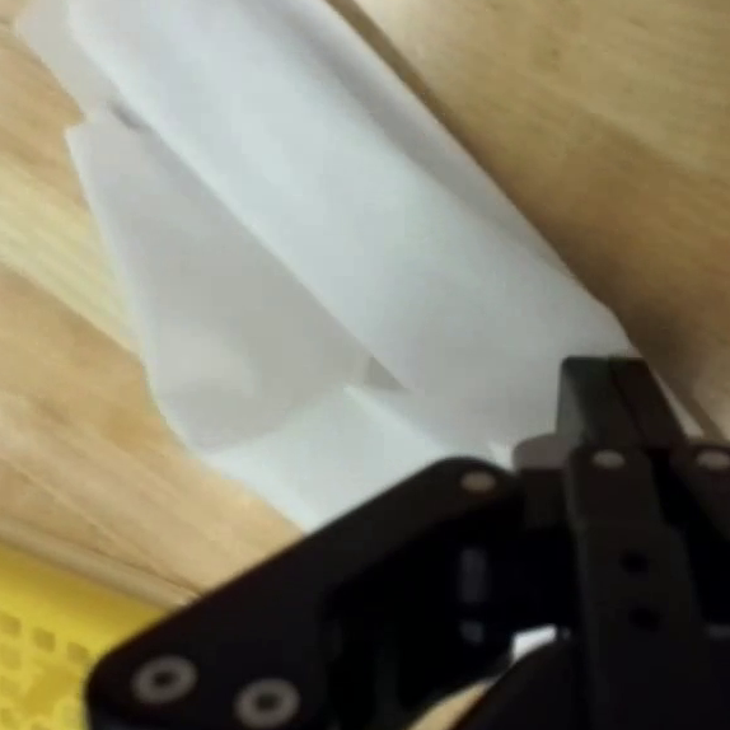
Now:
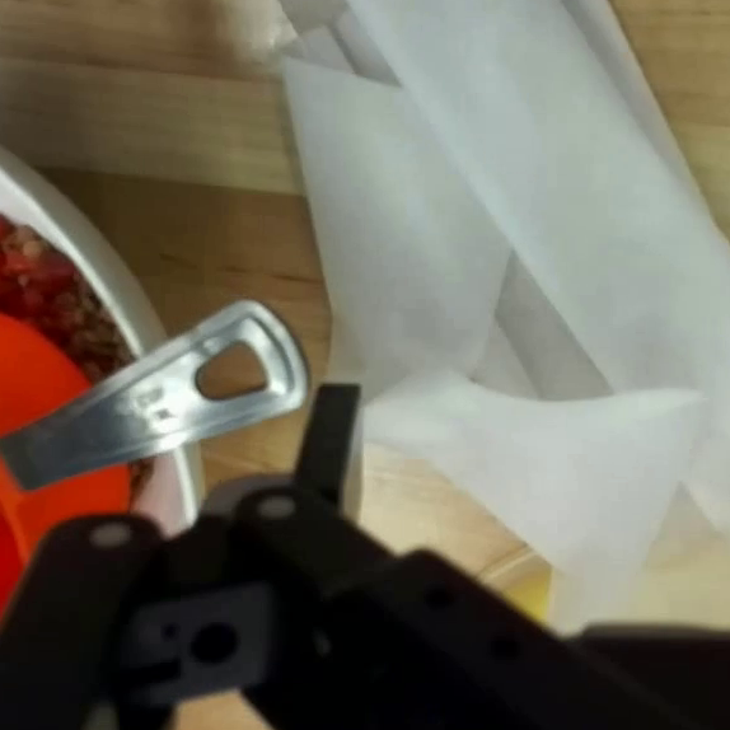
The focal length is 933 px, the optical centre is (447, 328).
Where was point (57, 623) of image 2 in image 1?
on the gripper
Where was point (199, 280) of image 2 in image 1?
out of view
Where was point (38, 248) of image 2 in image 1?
out of view
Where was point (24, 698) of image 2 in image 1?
on the gripper
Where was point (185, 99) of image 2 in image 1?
out of view
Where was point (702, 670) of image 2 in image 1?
on the gripper
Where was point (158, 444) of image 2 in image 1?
out of view
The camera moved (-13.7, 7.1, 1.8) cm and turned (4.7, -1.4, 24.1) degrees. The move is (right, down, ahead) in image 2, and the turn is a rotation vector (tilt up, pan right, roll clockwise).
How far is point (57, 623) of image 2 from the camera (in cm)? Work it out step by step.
Same point in image 1: it moves with the camera, so can't triangulate
Estimated depth ≈ 9.2 cm
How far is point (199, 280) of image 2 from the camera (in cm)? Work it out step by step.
Same point in image 1: out of view, so can't triangulate
Estimated depth ≈ 24.5 cm
